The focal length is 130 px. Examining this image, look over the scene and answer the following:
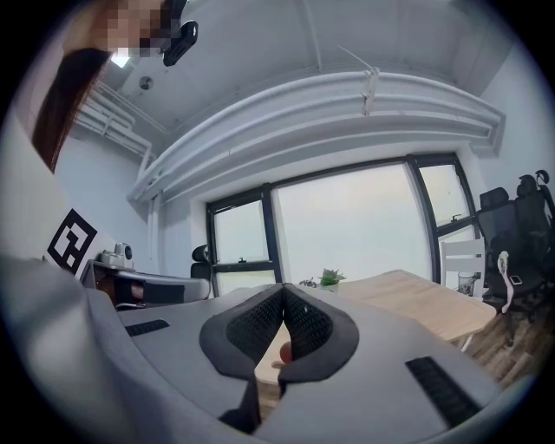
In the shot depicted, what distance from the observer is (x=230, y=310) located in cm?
6.0

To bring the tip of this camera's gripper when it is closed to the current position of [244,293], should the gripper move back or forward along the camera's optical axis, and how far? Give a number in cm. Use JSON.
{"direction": "back", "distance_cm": 2.4}

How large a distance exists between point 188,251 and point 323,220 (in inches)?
63.11

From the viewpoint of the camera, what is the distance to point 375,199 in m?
1.197

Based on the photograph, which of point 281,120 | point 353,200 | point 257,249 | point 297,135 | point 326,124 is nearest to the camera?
point 281,120

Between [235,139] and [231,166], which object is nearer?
[235,139]

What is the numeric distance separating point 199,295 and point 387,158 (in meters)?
1.775

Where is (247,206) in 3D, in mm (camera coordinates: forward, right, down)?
(1555, -443, -177)

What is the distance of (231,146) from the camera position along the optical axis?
101.2cm

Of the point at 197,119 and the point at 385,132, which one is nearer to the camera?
the point at 385,132

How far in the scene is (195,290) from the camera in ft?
0.375

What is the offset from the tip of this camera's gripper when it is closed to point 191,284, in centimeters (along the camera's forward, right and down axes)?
(0.5, -8.9, 1.3)

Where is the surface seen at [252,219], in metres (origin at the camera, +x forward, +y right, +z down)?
(1.519, -0.368, -0.018)

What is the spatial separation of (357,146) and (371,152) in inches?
7.73

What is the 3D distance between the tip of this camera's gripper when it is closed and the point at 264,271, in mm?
1372

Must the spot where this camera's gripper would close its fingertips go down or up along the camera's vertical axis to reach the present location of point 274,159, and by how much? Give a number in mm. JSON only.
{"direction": "up", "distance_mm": 651}

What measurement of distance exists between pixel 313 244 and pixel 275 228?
1.411ft

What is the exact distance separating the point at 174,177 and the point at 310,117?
1.545 meters

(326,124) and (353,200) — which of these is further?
(353,200)

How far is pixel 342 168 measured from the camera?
1275 millimetres

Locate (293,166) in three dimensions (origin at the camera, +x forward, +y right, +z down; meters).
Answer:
(1.197, 0.092, -0.522)

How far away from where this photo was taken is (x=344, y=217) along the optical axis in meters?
1.268

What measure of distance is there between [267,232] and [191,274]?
3.203ft

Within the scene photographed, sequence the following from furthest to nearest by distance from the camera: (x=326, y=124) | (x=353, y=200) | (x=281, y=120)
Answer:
(x=353, y=200), (x=326, y=124), (x=281, y=120)

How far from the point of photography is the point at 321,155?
1062 mm

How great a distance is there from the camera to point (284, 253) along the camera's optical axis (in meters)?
1.390

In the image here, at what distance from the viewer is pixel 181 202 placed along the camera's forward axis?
4.982 ft
